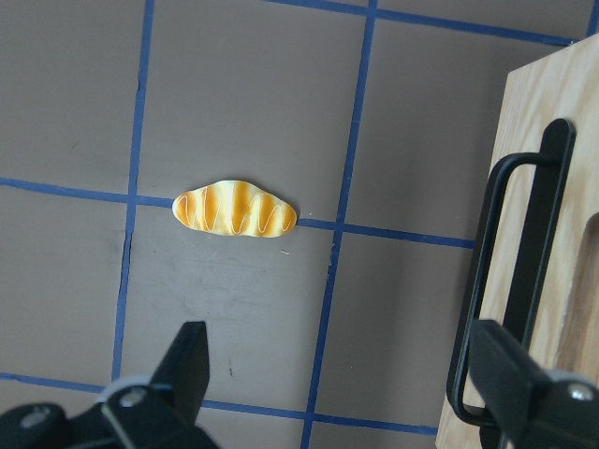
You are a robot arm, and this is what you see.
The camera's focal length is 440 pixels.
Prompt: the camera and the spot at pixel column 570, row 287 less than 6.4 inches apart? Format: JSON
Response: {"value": false}

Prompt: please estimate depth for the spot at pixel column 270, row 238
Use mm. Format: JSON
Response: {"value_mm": 513}

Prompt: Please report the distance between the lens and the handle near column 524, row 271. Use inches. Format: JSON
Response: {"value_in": 11}

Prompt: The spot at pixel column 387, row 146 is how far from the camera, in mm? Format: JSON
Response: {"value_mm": 499}

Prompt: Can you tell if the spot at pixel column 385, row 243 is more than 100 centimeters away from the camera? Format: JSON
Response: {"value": false}

